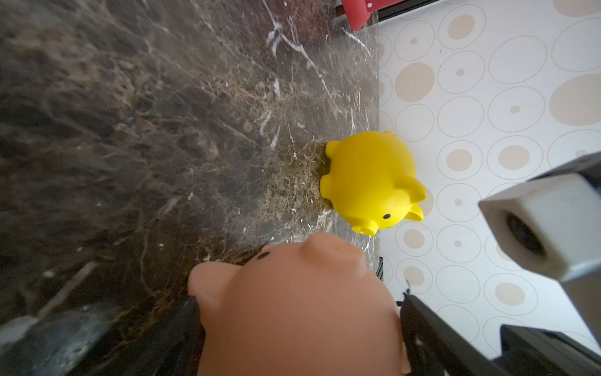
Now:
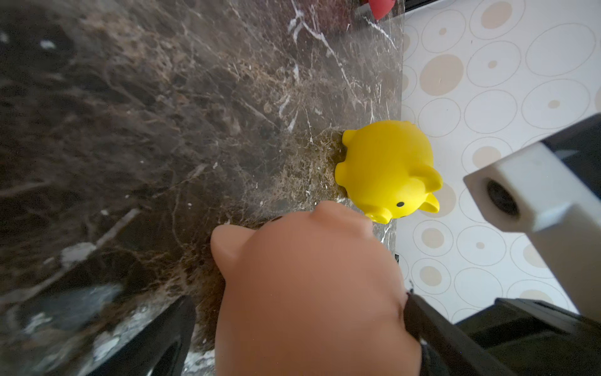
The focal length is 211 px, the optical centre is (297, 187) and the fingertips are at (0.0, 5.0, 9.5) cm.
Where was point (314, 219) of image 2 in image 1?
[304, 257]
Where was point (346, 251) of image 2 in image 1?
[340, 294]
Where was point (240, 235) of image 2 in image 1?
[222, 275]
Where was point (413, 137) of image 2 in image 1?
[395, 148]
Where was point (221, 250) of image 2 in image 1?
[200, 295]
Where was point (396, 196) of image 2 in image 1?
[382, 209]
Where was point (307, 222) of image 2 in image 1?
[297, 261]
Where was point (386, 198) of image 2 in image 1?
[372, 211]
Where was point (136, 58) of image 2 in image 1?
[87, 82]
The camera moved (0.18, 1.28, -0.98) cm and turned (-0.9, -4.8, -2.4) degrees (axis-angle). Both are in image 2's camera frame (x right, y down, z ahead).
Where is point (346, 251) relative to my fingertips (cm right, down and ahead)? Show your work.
Same point in image 1: (340, 294)
Lens distortion: small
Without the rotation = (340, 294) rotated by (0.9, 4.8, 2.4) degrees = (354, 294)
Shift in y = 294 - 251 = 43 px
Pixels from centre = 294 - 187 = 107 px
Depth = (focal length * move down - pixels from centre * move ahead) / shift = (211 * 1.28 - 107 * (-0.98)) / 43 = (270.08 - (-104.86)) / 43 = 374.94 / 43 = 8.7 cm
Right of the camera = (x - centre x) * depth / focal length = (346 - 297) * 8.7 / 211 = 2.0 cm
Down from the camera = (y - centre y) * depth / focal length = (251 - 187) * 8.7 / 211 = 2.6 cm
From the fingertips = (right, down, depth) - fingertips = (2.0, 2.6, 8.7) - (0.0, 5.0, 9.5) = (2.0, -2.4, -0.8) cm
Between the fingers? no
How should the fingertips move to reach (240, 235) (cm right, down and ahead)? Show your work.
Same point in image 1: (222, 275)
Lens distortion: small
Without the rotation = (222, 275) rotated by (0.9, 4.8, 2.4) degrees = (238, 266)
Shift in y = 266 - 235 = 31 px
Pixels from centre = 266 - 187 = 79 px
Depth = (focal length * move down - pixels from centre * move ahead) / shift = (211 * 1.28 - 79 * (-0.98)) / 31 = (270.08 - (-77.42)) / 31 = 347.5 / 31 = 11.2 cm
Right of the camera: about -3.0 cm
Down from the camera: about 2.4 cm
From the fingertips = (right, down, depth) - fingertips = (-3.0, 2.4, 11.2) - (0.0, 5.0, 9.5) = (-3.0, -2.6, 1.7) cm
Between the fingers? no
